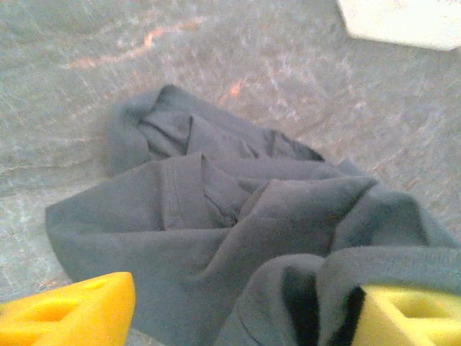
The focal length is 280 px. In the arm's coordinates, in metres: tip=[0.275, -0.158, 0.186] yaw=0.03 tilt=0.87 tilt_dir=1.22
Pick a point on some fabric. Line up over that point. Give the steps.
Fabric: pixel (248, 239)
Spot straight below the gripper: (165, 275)
Gap right in the picture ≈ 0.042 m
Gap up in the picture ≈ 0.022 m
Picture right, in the arm's axes = (cos(yaw), sin(yaw)) = (cos(0.03), sin(0.03)) = (1.000, 0.030)
Picture up, in the arm's axes = (-sin(yaw), cos(yaw)) = (-0.030, 1.000)
Move = gap right · picture right + gap up · picture up = 0.042 · (1.000, 0.030) + 0.022 · (-0.030, 1.000) = (0.041, 0.023) m
Goal = tip + move = (0.275, -0.158) + (0.041, 0.023) = (0.316, -0.135) m
Length of the move = √(0.041² + 0.023²) = 0.047 m
Already lined up (within 0.02 m)? 0.047 ≥ 0.02, so no
